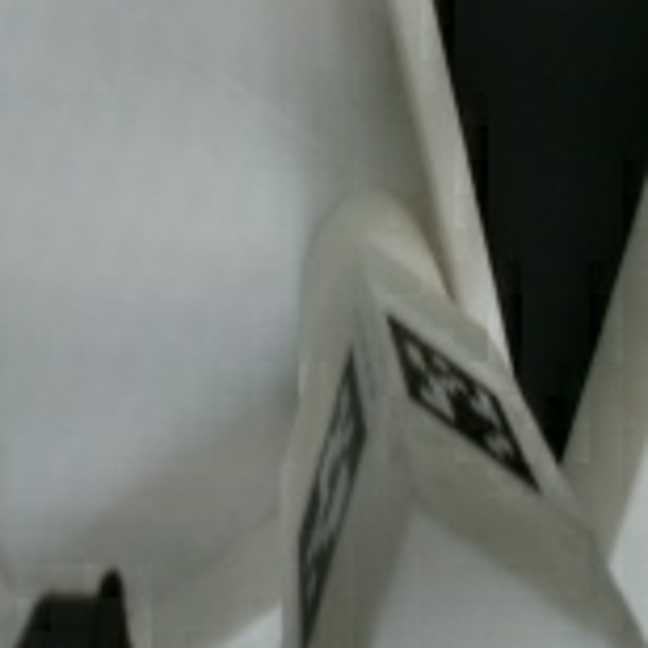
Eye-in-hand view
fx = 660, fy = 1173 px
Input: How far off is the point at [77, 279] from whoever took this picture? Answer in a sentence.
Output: The camera sees the point at [77, 279] at a depth of 159 mm.
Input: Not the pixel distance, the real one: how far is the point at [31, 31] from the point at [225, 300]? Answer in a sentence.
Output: The 3D distance between the point at [31, 31] and the point at [225, 300] comes to 53 mm.
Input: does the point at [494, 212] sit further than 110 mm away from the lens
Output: yes
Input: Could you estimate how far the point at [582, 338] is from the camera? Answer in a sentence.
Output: Measured from the camera, the point at [582, 338] is 164 mm away.
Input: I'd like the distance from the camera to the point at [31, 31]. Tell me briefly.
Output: The point at [31, 31] sits 149 mm from the camera.
